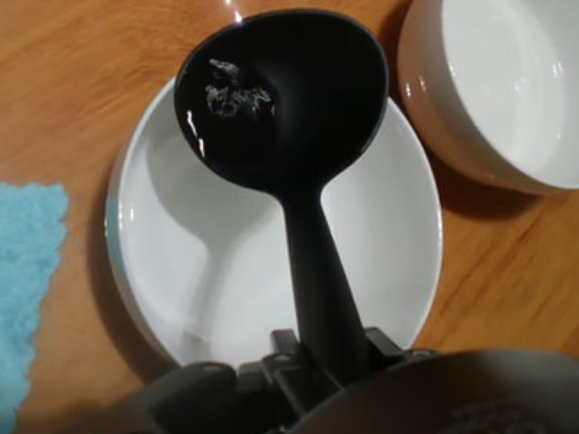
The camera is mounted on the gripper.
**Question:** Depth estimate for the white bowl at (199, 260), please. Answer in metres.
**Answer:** 0.376 m

